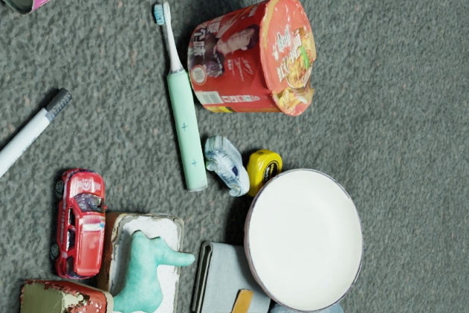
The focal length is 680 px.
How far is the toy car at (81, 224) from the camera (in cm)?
73.3
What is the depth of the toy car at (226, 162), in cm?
85.6
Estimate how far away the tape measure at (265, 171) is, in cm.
90.7
